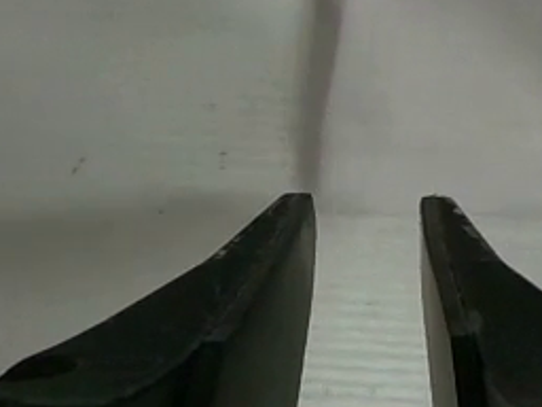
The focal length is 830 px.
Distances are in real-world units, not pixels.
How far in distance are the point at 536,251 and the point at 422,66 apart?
0.055m

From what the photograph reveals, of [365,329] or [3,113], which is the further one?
[365,329]

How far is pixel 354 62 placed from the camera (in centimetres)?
18.1

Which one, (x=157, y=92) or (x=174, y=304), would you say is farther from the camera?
(x=157, y=92)

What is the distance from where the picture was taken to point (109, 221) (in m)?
0.181

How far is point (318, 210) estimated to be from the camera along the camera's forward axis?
7.40 inches

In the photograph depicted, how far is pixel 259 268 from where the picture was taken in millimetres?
108

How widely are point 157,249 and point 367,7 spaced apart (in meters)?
0.069

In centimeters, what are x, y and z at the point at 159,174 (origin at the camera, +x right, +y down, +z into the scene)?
(-2.3, -0.6, 18.0)

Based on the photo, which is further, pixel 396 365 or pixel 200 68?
pixel 396 365

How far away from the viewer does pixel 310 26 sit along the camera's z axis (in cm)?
17.8

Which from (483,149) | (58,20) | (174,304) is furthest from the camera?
(483,149)

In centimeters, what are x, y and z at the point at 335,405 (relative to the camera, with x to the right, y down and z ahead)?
(1.6, 4.7, 20.0)

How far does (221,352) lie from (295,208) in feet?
0.191

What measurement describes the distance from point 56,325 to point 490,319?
0.119 metres

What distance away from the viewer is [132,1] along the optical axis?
171 millimetres

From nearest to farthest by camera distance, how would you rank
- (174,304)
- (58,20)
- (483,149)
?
(174,304) < (58,20) < (483,149)

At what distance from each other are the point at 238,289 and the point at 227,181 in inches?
3.27

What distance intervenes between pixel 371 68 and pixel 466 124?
0.088 ft

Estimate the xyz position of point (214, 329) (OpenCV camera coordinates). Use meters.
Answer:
(-0.005, 0.013, 0.089)

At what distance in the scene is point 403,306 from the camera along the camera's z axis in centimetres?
19.7

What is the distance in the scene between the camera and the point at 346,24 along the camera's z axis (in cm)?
17.9

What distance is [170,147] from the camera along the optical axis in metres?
0.179
